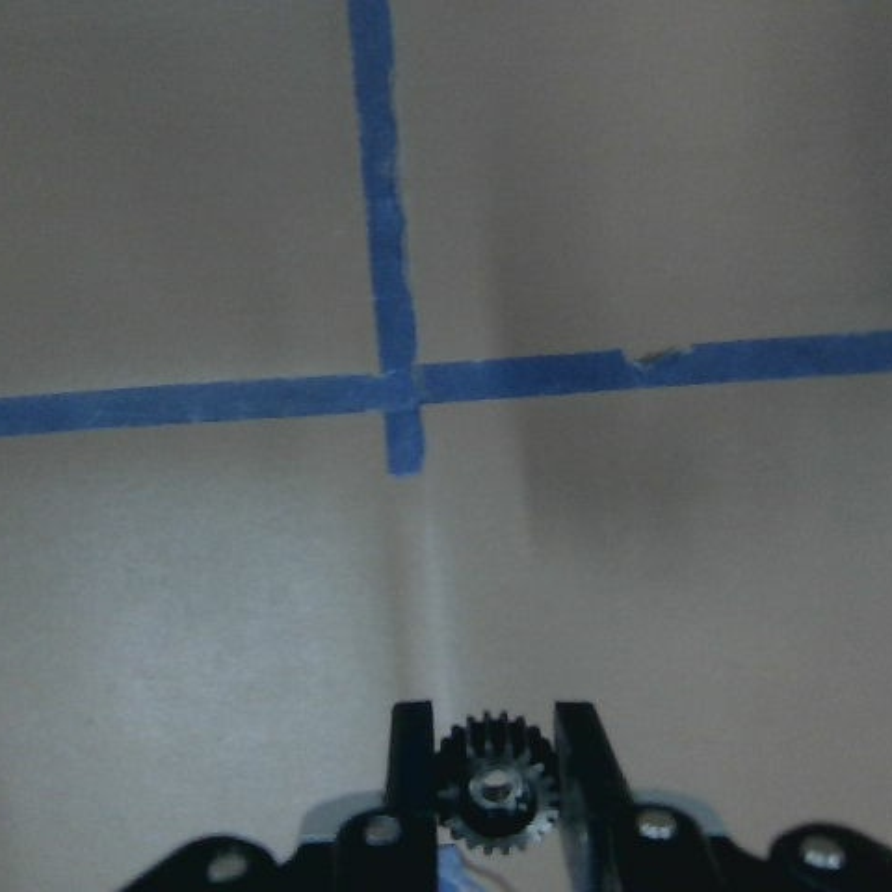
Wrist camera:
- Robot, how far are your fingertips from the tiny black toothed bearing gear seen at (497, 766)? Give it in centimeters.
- Something like 2.2 centimeters.
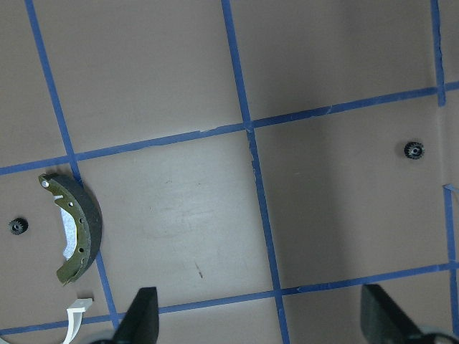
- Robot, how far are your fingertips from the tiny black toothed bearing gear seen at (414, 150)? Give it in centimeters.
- Something like 35.3 centimeters.
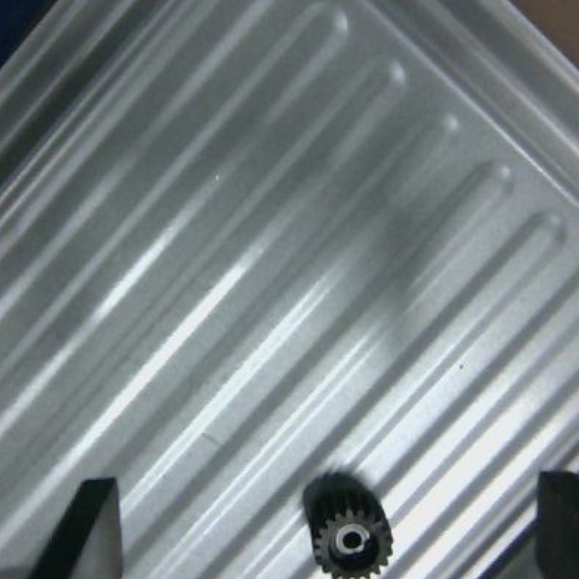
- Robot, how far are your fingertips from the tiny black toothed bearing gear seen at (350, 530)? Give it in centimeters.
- Something like 3.3 centimeters.
